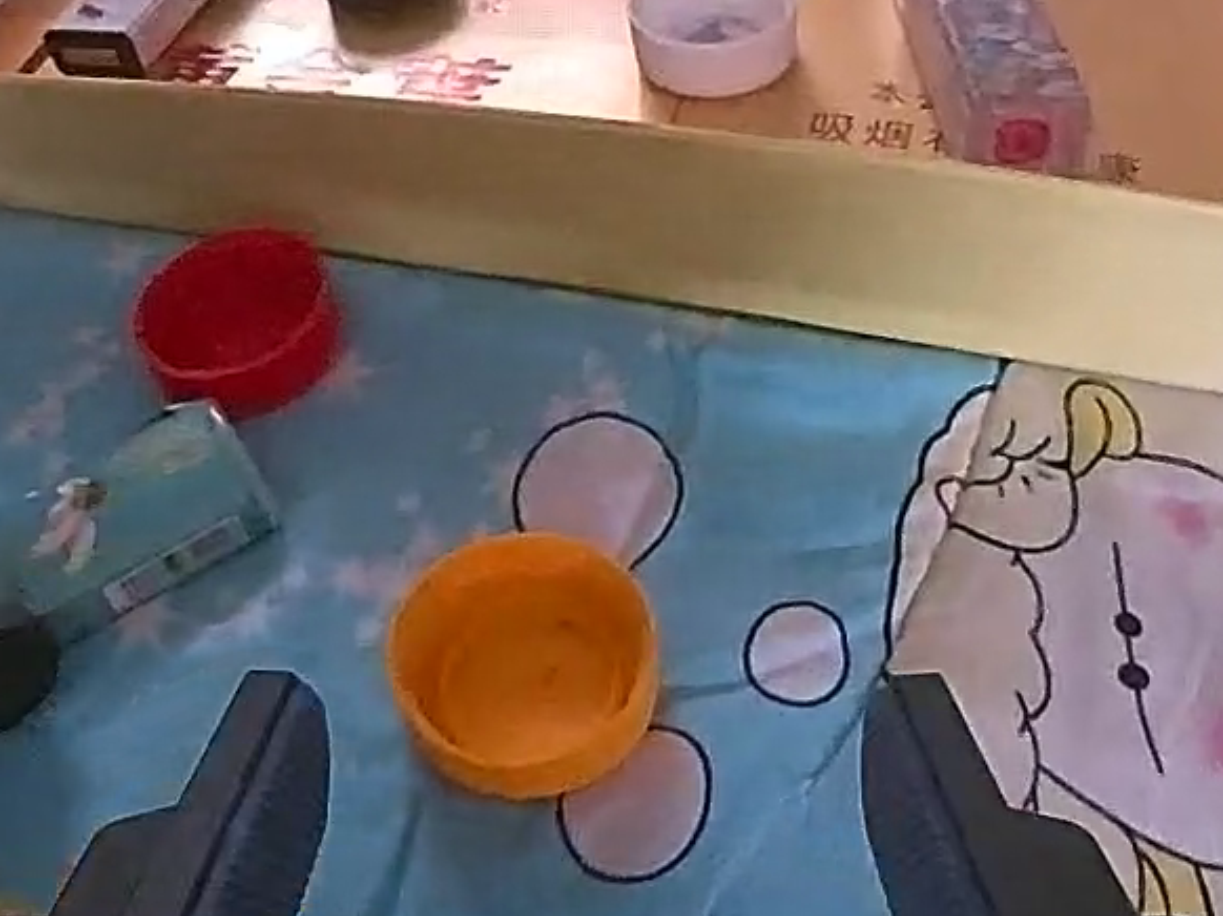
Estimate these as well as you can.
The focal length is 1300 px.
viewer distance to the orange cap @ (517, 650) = 14.5cm.
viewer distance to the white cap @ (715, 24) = 22.5cm.
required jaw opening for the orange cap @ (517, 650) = 3.0cm.
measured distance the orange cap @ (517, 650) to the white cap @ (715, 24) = 12.6cm.
